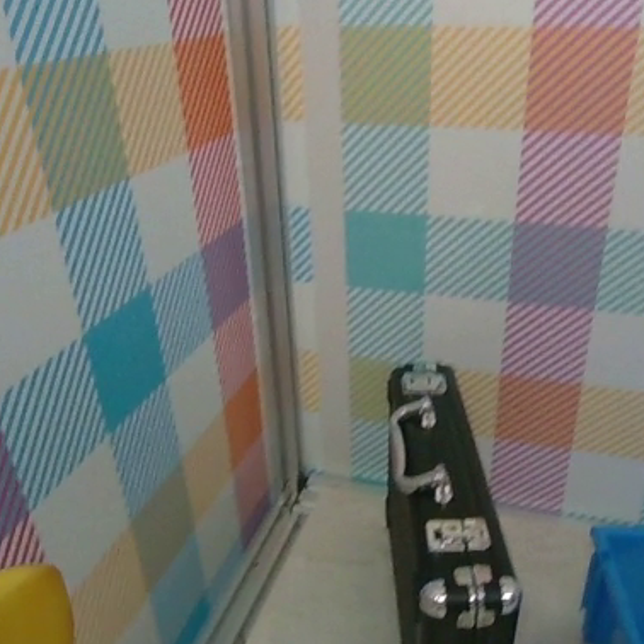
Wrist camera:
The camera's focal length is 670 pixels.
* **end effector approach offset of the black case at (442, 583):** 25 centimeters
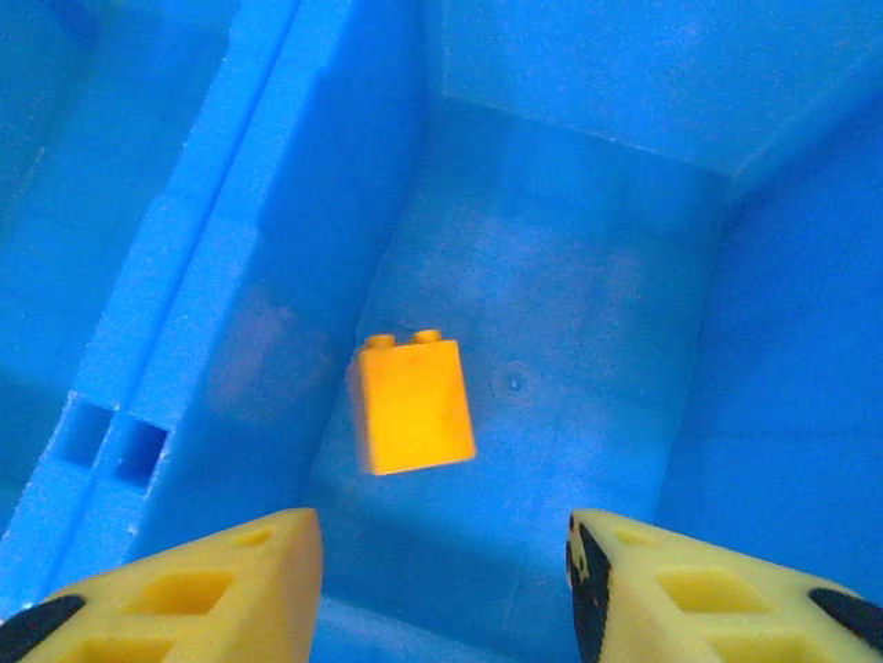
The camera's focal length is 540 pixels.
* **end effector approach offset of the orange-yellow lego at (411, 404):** 8 centimeters
